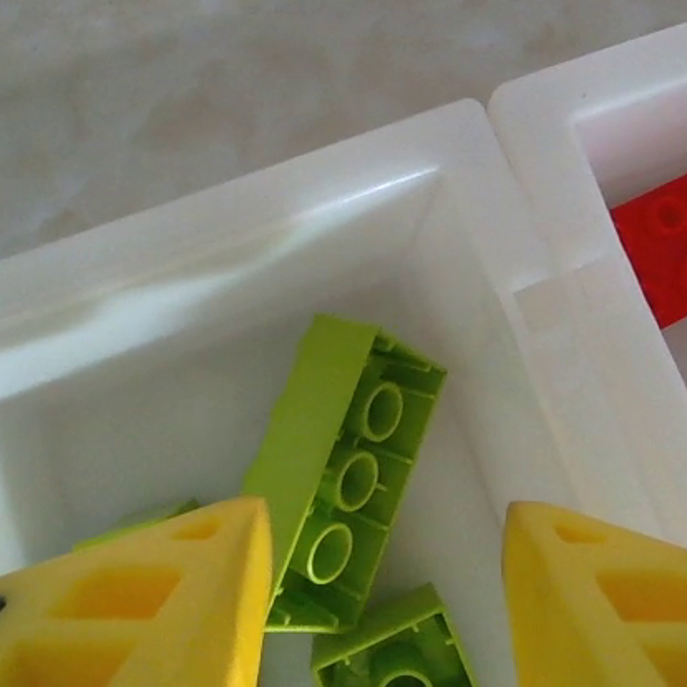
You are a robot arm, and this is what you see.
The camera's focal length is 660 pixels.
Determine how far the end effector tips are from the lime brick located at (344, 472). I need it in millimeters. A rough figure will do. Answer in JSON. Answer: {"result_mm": 45}
